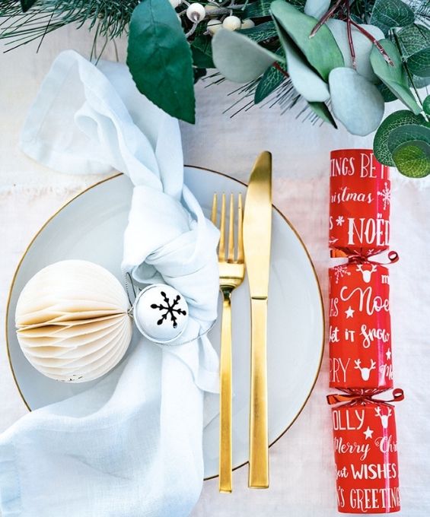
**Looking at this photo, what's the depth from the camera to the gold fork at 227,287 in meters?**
About 0.715 m.

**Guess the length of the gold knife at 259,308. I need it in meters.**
About 0.239 m.

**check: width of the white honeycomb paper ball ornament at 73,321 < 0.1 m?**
Yes.

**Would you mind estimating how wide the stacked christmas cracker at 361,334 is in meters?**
About 0.040 m.

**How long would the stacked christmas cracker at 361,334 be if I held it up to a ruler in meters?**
About 0.253 m.

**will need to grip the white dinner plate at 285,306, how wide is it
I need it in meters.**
About 0.226 m.

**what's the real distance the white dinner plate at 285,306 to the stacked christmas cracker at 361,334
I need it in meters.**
About 0.062 m.

